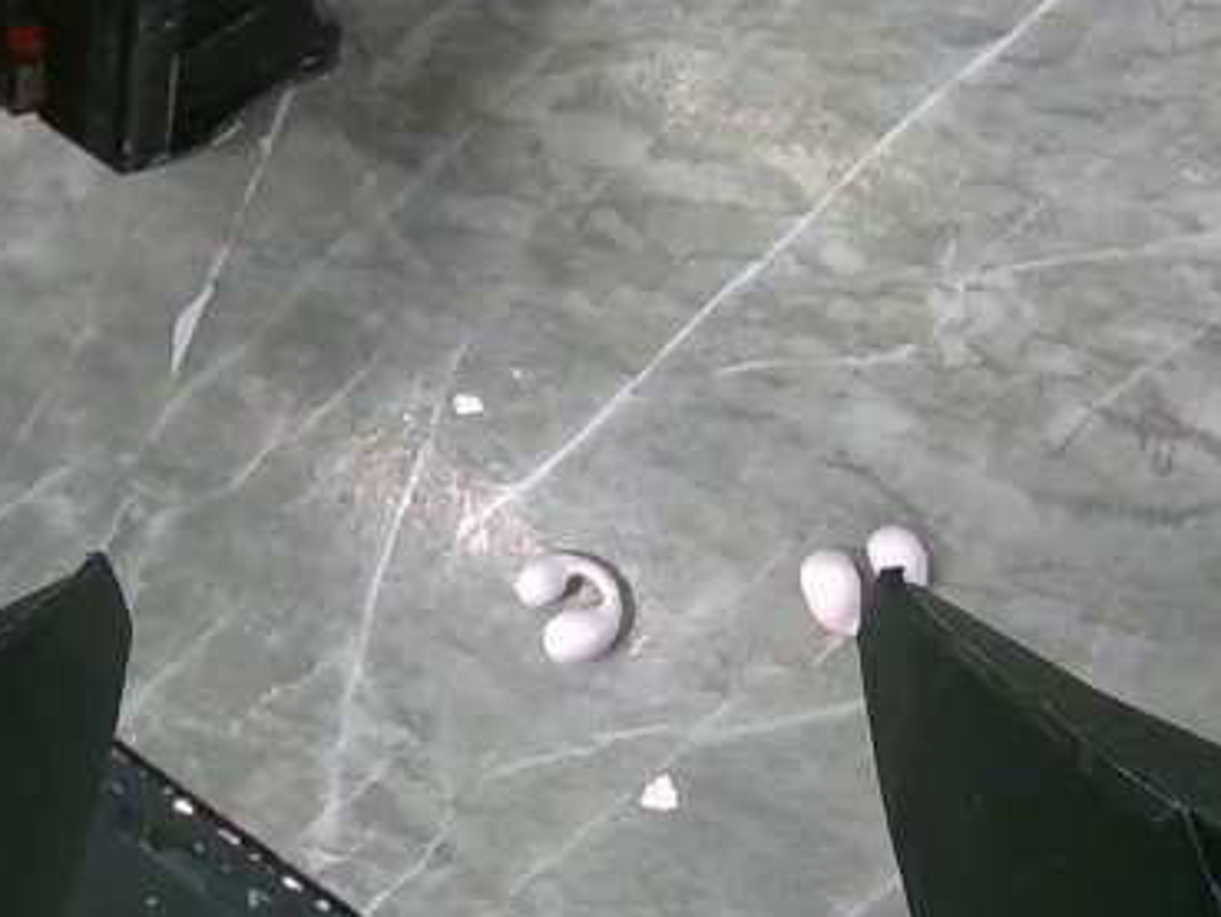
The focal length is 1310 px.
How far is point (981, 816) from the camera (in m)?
0.109
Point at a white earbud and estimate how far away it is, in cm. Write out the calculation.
Location: (580, 633)
Edge pixels: (553, 553), (602, 655)
Size in pixels = √((602 - 553)² + (655 - 553)²) = 113 px
Physical size ≈ 2.7 cm
Depth = focal length · physical size / size in pixels = 1310 · 2.7 / 113 = 31.3 cm
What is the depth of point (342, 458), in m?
0.343
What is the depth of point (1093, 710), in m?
0.102
